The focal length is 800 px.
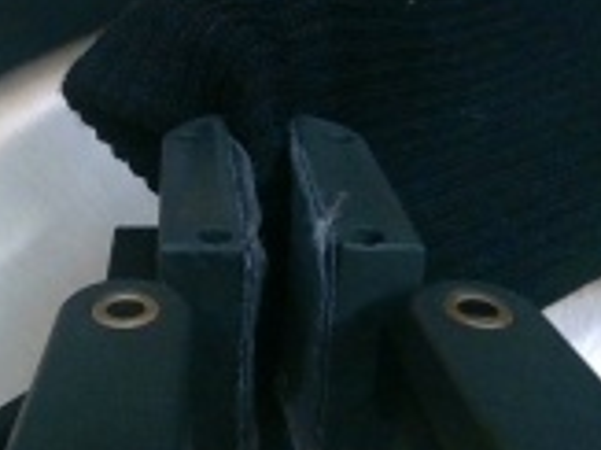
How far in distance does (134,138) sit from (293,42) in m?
0.027

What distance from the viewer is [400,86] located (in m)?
0.139

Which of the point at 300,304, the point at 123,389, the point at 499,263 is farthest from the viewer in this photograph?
the point at 499,263

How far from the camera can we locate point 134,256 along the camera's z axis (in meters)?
0.090

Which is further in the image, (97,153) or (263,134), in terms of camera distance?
(97,153)

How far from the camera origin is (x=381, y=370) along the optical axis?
83mm

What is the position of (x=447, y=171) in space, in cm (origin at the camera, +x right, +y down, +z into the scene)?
(2.4, -0.9, 14.0)

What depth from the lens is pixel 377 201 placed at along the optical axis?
87mm

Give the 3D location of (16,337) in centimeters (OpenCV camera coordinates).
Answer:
(-4.9, 1.9, 13.3)

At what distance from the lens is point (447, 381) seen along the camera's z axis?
0.069m

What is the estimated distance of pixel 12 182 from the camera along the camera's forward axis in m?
0.143

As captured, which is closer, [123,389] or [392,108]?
[123,389]

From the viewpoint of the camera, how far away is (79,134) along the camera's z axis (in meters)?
0.150

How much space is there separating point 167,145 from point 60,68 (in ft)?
0.228

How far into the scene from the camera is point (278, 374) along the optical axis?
0.095 meters

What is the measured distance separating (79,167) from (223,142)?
0.059 m

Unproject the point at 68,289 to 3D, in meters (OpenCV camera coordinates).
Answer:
(-0.041, 0.012, 0.138)

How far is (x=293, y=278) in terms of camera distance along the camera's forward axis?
0.298 ft

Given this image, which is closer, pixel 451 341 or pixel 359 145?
pixel 451 341

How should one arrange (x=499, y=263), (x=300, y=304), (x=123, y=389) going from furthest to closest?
(x=499, y=263)
(x=300, y=304)
(x=123, y=389)

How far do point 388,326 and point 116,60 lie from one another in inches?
2.13

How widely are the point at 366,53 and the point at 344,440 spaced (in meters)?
0.068
